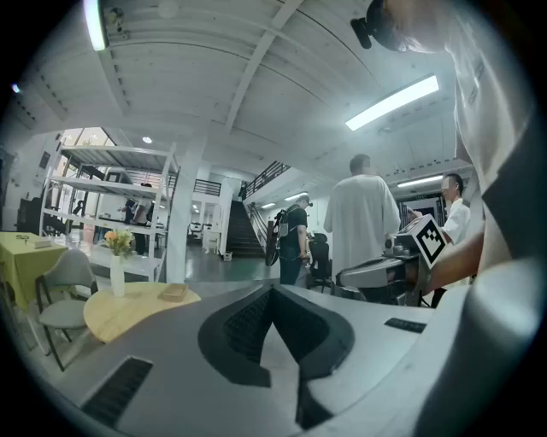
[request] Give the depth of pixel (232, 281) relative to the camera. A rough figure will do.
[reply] 197 centimetres
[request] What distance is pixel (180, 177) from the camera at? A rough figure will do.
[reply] 155 centimetres
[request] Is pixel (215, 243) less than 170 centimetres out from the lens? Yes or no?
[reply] no
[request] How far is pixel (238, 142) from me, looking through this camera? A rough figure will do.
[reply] 210 centimetres
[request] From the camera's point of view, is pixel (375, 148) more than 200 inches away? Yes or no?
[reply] no
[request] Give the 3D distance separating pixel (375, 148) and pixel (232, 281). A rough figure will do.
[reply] 373 centimetres
